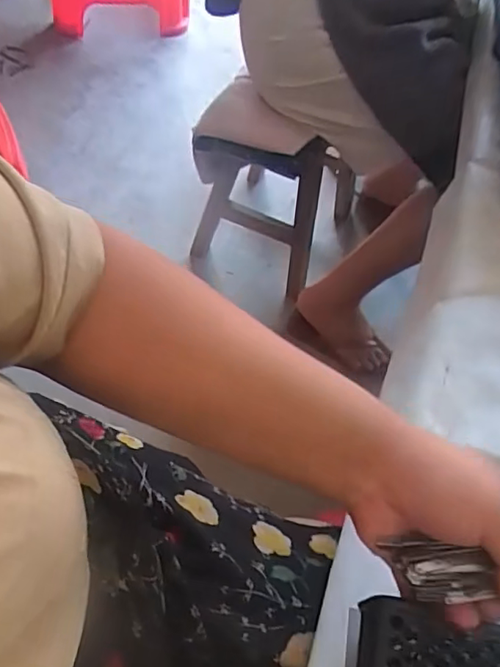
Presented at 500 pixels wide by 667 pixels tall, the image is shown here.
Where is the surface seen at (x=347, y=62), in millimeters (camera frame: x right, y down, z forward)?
(127, -377, 896)

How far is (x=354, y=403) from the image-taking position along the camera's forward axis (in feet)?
1.03

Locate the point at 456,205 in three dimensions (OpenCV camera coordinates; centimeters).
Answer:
(20.8, -12.5, 64.6)

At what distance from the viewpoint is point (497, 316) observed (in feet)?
1.79

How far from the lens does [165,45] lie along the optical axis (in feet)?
5.33

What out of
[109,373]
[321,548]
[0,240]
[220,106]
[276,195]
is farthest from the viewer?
[276,195]

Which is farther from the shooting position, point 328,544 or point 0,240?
point 328,544

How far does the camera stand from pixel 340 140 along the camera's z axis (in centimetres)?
94.5

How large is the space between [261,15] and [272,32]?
2.9cm

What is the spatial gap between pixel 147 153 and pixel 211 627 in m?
1.36

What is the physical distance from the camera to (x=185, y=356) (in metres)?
0.32

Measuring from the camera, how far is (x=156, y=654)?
32.3 centimetres

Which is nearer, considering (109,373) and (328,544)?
(109,373)

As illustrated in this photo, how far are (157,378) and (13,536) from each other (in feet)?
0.44

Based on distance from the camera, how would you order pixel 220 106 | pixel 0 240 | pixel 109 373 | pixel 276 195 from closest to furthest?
1. pixel 0 240
2. pixel 109 373
3. pixel 220 106
4. pixel 276 195

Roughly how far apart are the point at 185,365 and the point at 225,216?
2.885 ft

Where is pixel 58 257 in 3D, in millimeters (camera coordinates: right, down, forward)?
(-103, -38, 286)

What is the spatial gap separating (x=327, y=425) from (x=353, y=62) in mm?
728

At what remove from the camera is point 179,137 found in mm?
1482

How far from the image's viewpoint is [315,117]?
916 mm

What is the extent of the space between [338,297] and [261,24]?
1.512 ft

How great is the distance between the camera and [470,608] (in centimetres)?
30.3

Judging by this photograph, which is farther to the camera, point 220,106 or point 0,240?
point 220,106
